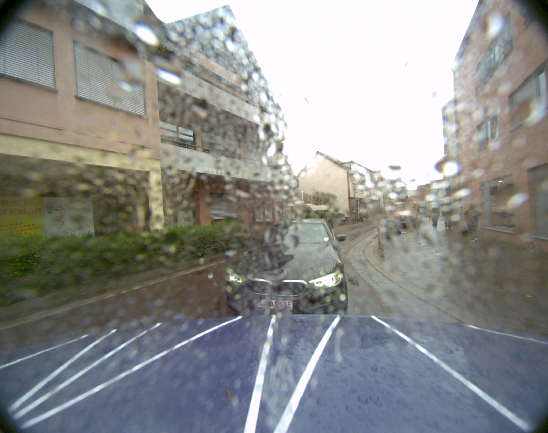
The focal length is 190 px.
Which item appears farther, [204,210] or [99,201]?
[204,210]

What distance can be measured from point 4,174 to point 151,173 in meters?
3.65

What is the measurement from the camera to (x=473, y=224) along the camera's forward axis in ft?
26.5

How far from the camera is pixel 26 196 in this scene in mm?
6187

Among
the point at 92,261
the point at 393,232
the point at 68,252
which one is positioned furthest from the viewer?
the point at 393,232

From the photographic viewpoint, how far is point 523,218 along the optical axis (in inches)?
264

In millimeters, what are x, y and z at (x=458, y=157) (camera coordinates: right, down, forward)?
(11505, -3830, 12089)

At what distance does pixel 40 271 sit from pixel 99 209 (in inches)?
225

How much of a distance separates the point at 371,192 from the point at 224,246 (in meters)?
34.1

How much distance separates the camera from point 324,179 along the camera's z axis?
29566 millimetres

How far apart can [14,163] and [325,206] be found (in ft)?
84.5

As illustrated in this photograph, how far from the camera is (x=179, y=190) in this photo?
31.9 feet

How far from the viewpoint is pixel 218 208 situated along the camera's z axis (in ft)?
37.8

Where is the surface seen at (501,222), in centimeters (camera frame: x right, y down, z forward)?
(1080, 18, 917)

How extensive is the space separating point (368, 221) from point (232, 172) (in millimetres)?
23124

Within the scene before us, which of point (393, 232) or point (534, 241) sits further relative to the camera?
point (393, 232)

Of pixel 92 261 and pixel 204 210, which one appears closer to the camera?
pixel 92 261

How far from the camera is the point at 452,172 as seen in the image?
1549 centimetres

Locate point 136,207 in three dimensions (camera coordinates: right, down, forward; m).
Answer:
(-6.04, -0.46, 8.40)

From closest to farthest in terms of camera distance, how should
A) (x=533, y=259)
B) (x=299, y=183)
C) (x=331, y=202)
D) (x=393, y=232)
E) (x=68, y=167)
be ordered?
(x=68, y=167), (x=533, y=259), (x=393, y=232), (x=331, y=202), (x=299, y=183)

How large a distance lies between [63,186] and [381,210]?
47046 mm

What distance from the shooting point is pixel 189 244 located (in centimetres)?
620

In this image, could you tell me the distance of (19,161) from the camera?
449 centimetres
